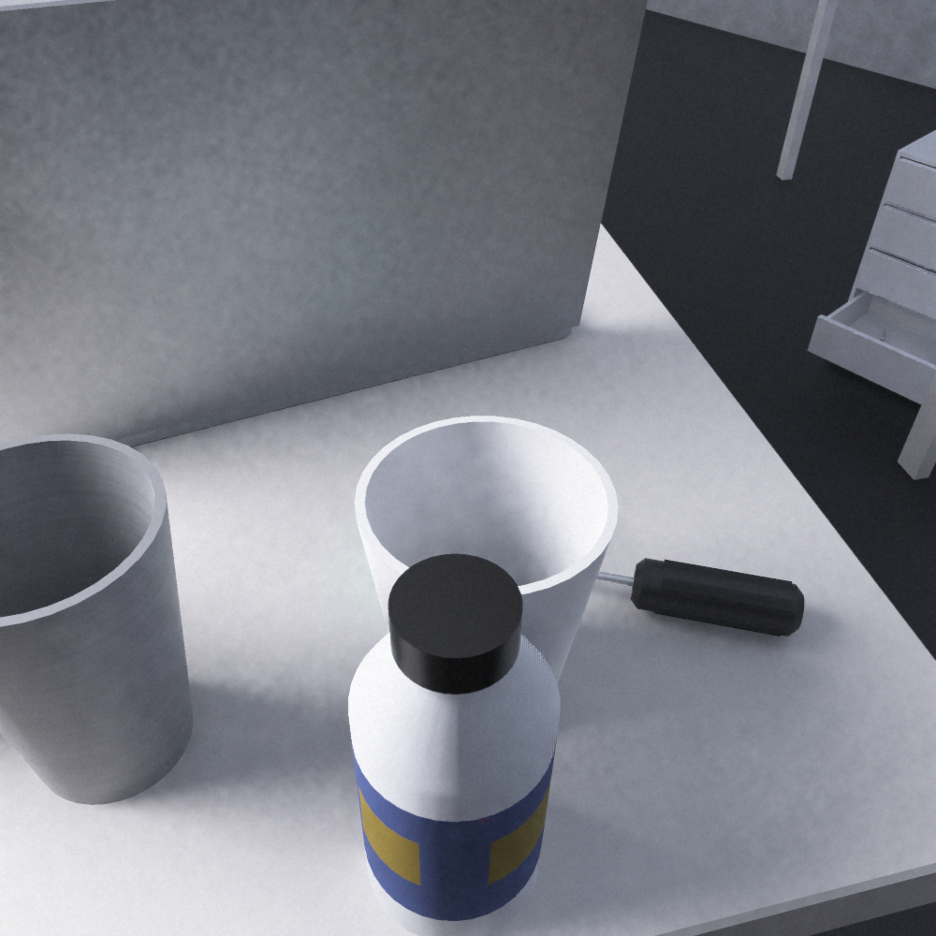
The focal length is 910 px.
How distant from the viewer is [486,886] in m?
0.24

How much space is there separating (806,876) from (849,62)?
3842mm

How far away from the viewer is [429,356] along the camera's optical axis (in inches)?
18.08

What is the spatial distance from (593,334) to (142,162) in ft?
0.84

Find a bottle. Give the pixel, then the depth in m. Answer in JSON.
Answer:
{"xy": [453, 750], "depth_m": 0.205}

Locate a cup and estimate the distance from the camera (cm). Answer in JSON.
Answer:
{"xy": [102, 641], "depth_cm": 23.6}

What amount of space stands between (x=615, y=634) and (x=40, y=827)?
0.20 metres

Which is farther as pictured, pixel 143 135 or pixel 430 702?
pixel 143 135

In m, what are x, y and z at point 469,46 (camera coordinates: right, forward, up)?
(0.001, 0.348, 0.160)

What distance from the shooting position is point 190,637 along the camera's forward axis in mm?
341

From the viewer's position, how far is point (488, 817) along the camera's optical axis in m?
0.22

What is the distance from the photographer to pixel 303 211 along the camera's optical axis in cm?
36.9

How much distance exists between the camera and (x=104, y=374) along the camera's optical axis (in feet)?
1.26

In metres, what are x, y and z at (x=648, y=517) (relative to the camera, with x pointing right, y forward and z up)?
(0.077, 0.393, -0.021)

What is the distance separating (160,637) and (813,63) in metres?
2.67

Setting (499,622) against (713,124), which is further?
(713,124)

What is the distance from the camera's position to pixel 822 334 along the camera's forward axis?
178.5 centimetres

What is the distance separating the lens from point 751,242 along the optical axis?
7.812 ft

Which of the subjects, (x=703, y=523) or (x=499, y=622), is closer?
(x=499, y=622)
